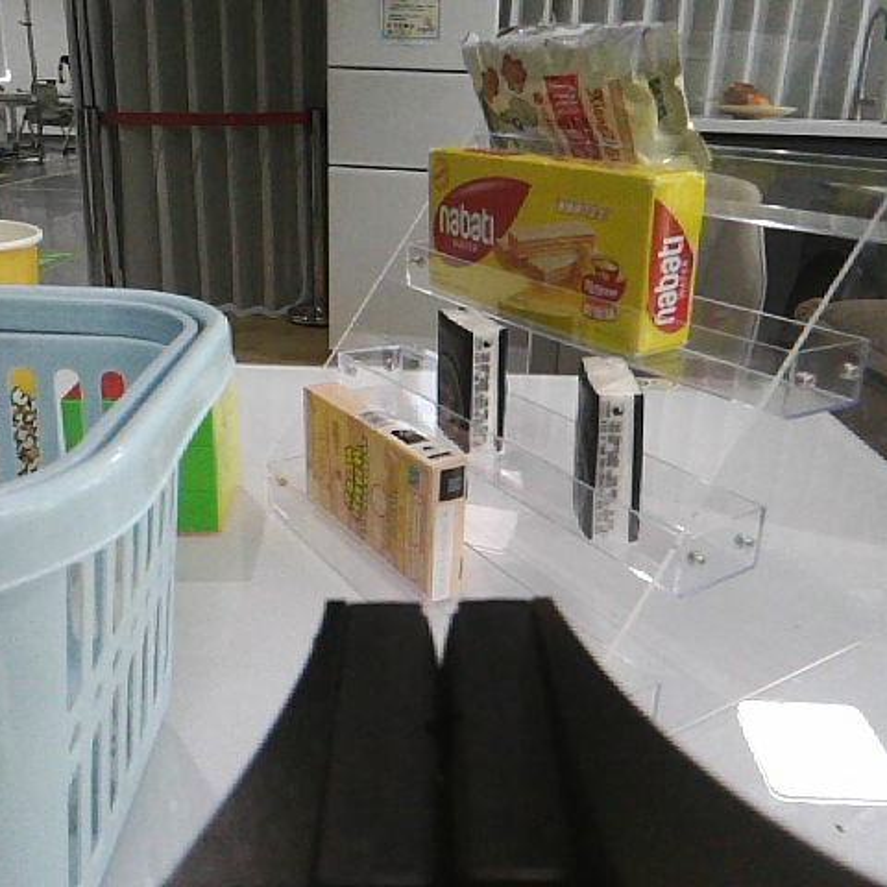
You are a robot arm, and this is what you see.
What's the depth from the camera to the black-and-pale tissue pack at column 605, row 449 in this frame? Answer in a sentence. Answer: Judging by eye, the black-and-pale tissue pack at column 605, row 449 is 409 mm from the camera.
